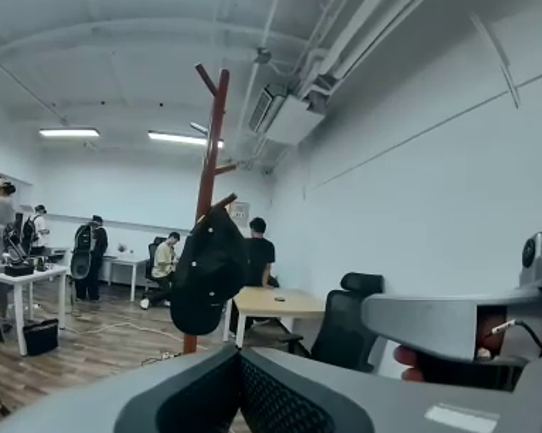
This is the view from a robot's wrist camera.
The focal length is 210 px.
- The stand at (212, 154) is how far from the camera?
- 0.51 m.
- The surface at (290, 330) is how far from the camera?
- 2.76 m.
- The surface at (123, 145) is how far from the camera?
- 3.87 m.
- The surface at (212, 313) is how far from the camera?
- 0.42 m.
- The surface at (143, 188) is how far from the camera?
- 4.09 m.
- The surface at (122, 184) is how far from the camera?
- 3.93 m.
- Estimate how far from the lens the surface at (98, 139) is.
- 3.64 m.
